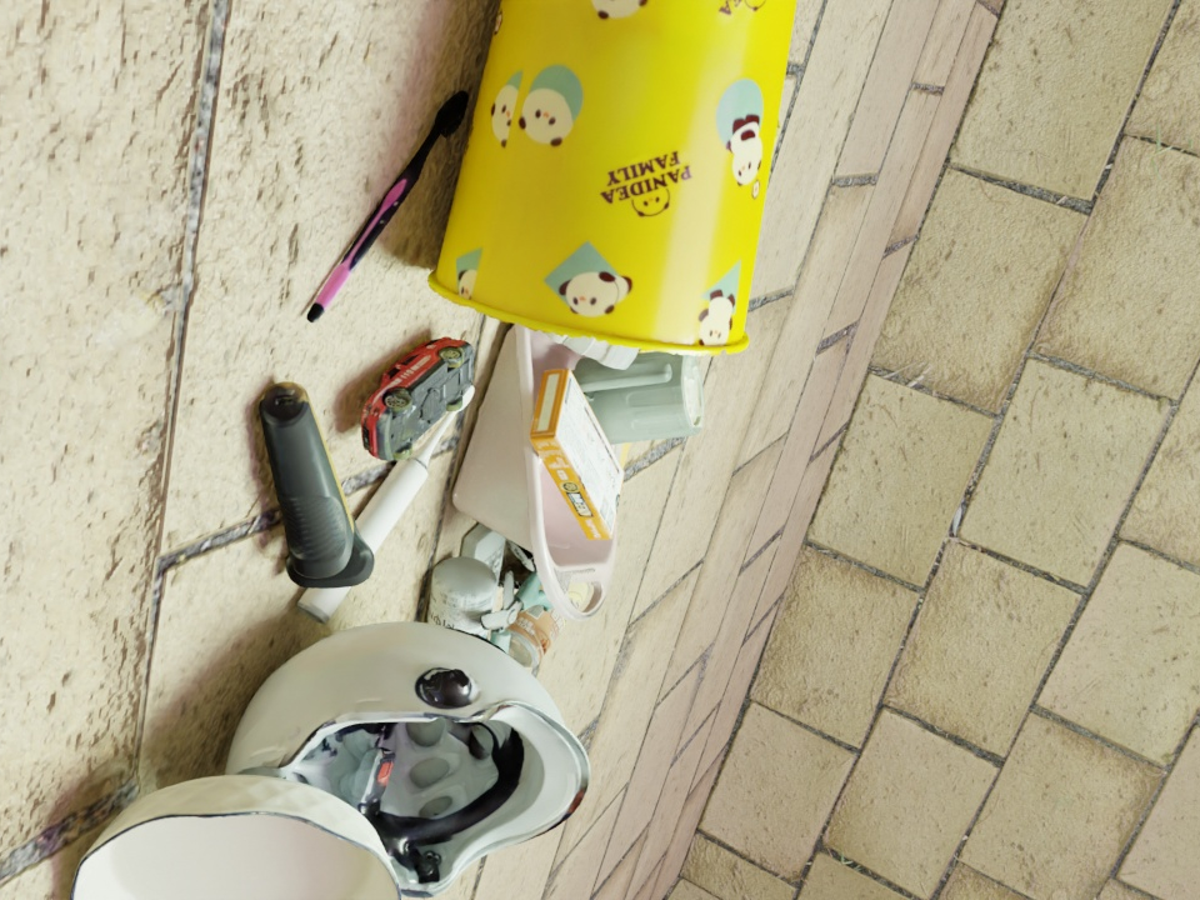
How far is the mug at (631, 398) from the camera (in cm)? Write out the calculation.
Edges: (575, 376), (703, 377)
Actual size ≈ 11.5 cm
Apparent size = √((703 - 575)² + (377 - 376)²) = 128 px
Focal length ≈ 1150 px
Distance = focal length · actual size / apparent size = 1150 · 11.5 / 128 = 103.3 cm
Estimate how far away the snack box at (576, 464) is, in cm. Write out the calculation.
Edges: (538, 388), (614, 532)
Actual size ≈ 14.1 cm
Apparent size = √((614 - 538)² + (532 - 388)²) = 163 px
Distance = focal length · actual size / apparent size = 1150 · 14.1 / 163 = 99.5 cm
